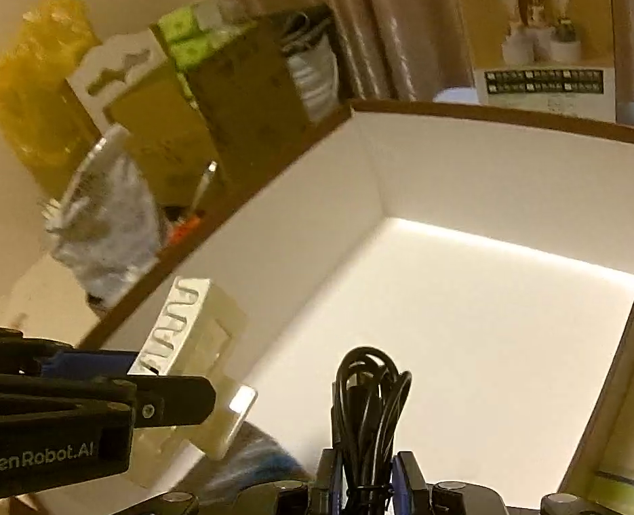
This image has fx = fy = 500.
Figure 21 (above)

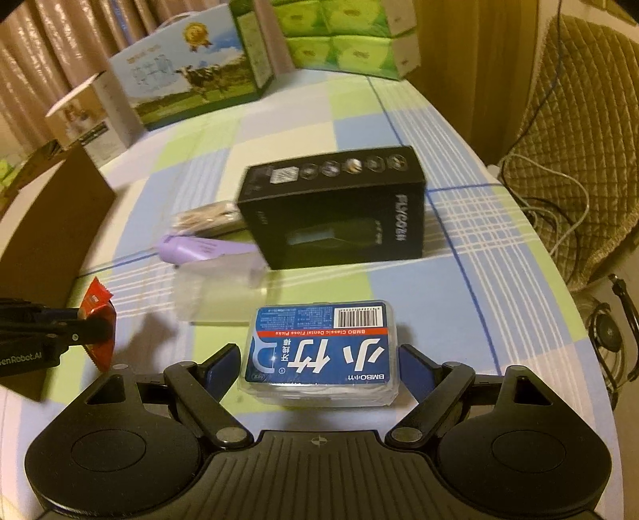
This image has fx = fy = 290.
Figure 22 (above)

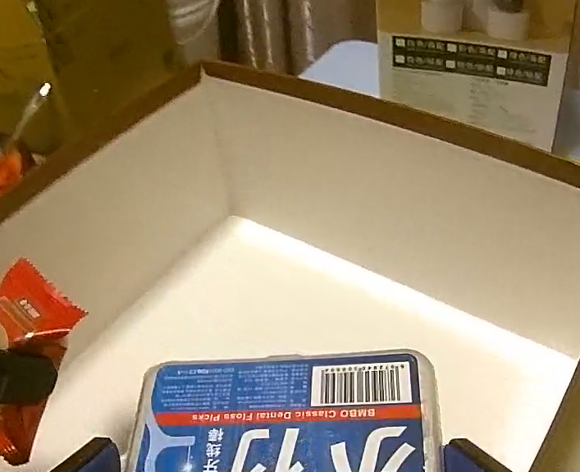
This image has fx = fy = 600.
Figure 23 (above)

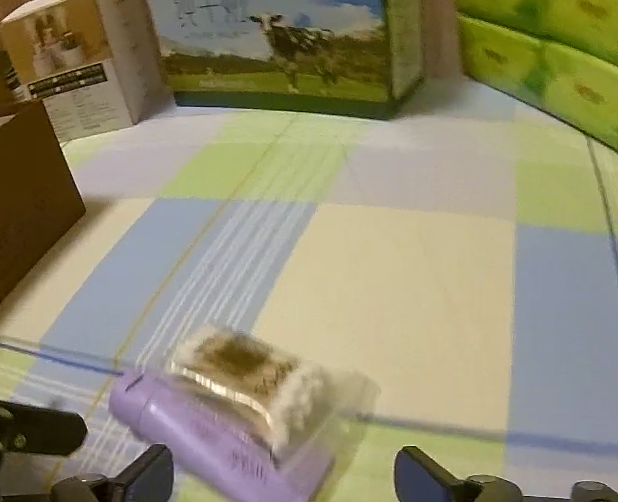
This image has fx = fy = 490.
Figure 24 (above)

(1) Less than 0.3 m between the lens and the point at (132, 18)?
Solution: no
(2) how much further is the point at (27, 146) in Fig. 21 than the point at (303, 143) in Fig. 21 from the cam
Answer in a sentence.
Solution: The camera's distance to the point at (27, 146) in Fig. 21 is greater than its distance to the point at (303, 143) in Fig. 21 by 0.866 m.
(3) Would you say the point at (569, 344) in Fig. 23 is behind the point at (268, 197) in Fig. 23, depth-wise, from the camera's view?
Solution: no
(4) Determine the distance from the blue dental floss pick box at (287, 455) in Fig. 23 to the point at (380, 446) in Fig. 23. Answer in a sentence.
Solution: The point at (380, 446) in Fig. 23 lies at a distance from the blue dental floss pick box at (287, 455) in Fig. 23 of about 0.020 m.
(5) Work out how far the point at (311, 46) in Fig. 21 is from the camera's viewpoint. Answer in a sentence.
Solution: The point at (311, 46) in Fig. 21 sits 1.299 m from the camera.
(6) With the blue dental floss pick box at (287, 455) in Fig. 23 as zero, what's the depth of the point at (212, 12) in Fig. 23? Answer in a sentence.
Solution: The offset in depth of the point at (212, 12) in Fig. 23 relative to the blue dental floss pick box at (287, 455) in Fig. 23 is 1.197 m.
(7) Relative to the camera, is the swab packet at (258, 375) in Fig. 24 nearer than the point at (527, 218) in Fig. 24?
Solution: yes
